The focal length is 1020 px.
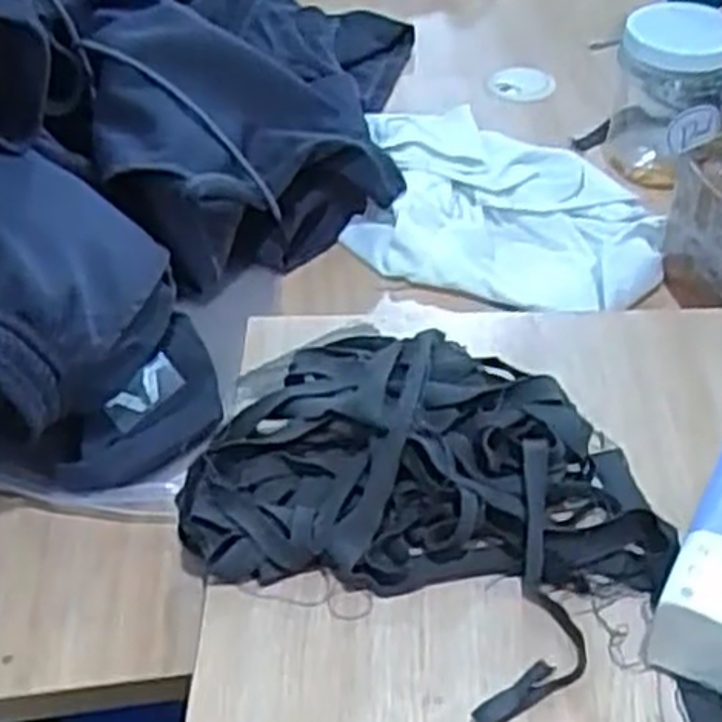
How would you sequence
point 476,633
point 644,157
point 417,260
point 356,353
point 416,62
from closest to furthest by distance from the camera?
1. point 476,633
2. point 356,353
3. point 417,260
4. point 644,157
5. point 416,62

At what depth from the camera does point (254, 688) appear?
48.8 centimetres

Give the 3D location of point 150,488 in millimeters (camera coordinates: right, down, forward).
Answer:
(-123, 76, 614)

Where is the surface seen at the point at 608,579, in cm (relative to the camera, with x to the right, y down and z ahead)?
(12.7, 11.2, 51.2)

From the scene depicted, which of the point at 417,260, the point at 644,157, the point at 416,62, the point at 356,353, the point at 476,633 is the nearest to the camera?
the point at 476,633

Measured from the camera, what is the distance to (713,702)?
0.46 m

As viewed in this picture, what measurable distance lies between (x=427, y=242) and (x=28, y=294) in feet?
1.04

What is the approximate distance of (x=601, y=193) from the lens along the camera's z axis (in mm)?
806

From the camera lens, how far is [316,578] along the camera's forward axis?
1.719ft

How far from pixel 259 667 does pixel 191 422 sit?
0.20 metres

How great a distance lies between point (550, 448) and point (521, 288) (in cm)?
23.6

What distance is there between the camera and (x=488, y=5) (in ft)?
3.58

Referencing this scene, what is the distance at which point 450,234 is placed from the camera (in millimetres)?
778

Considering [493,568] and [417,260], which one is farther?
[417,260]

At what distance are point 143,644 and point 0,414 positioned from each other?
0.482ft

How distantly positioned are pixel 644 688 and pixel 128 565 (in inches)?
11.82

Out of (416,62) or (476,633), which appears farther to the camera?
(416,62)

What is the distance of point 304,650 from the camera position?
50.0 cm

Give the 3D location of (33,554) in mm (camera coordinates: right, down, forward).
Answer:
(-188, 113, 609)

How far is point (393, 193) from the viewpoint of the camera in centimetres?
77.5

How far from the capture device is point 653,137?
2.885ft

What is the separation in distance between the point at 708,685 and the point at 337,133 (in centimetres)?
47.2
